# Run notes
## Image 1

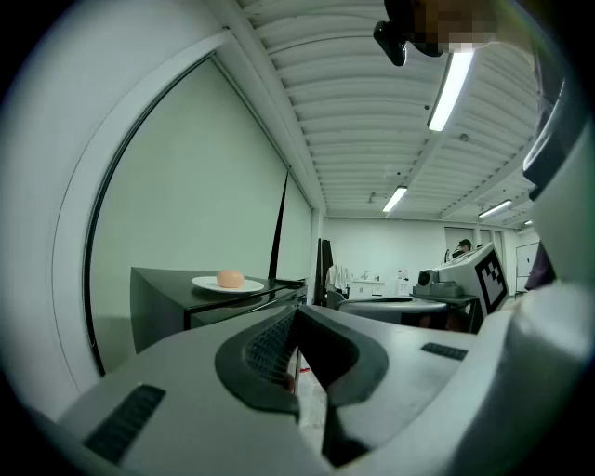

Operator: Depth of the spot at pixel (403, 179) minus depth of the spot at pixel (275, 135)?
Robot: ~0.86 m
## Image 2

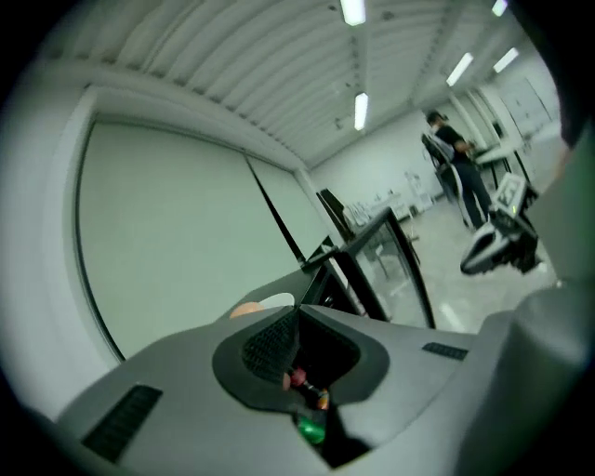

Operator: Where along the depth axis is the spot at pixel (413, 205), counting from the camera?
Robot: ~3.21 m
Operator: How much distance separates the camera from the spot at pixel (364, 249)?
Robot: ~0.38 m
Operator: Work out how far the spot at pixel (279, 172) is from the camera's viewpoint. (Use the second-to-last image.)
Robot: ~1.85 m
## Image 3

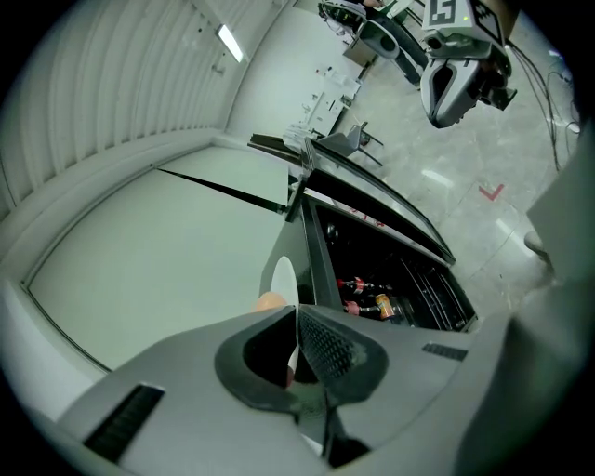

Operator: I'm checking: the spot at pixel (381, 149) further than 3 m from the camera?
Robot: No
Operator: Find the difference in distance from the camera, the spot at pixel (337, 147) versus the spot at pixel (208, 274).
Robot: ~0.54 m
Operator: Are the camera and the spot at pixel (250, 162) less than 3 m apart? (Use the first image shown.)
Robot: Yes
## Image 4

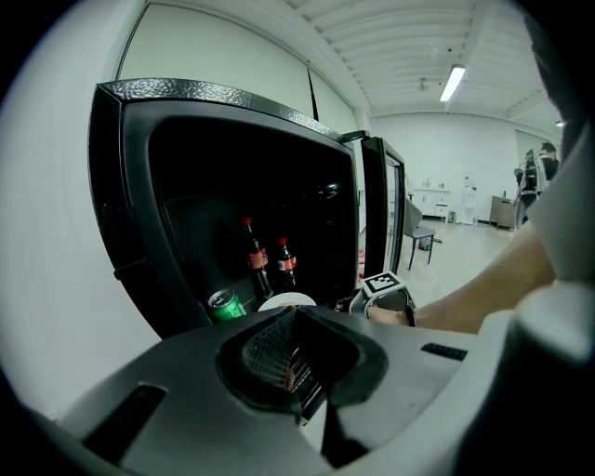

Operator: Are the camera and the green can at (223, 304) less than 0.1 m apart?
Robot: No
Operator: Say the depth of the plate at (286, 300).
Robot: ~0.38 m
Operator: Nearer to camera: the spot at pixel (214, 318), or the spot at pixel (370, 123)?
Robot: The spot at pixel (214, 318)
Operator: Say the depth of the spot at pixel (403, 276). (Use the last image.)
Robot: ~1.31 m
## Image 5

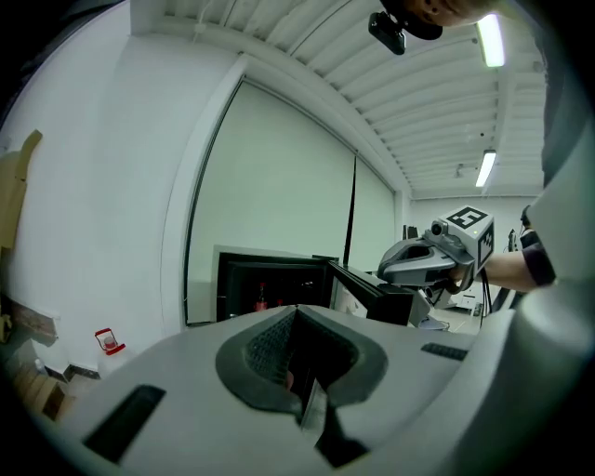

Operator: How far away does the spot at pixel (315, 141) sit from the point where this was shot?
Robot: ~1.39 m
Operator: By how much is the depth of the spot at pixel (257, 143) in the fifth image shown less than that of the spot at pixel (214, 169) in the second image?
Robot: 0.16 m
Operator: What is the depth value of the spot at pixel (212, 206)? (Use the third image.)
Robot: ~1.20 m
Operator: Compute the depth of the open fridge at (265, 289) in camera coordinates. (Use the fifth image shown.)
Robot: ~0.59 m
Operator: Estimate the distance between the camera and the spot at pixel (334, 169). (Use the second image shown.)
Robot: ~3.76 m
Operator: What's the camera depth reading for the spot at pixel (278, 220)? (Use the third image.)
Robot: ~1.51 m
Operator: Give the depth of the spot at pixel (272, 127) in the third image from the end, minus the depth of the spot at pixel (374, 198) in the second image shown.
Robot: -0.52 m
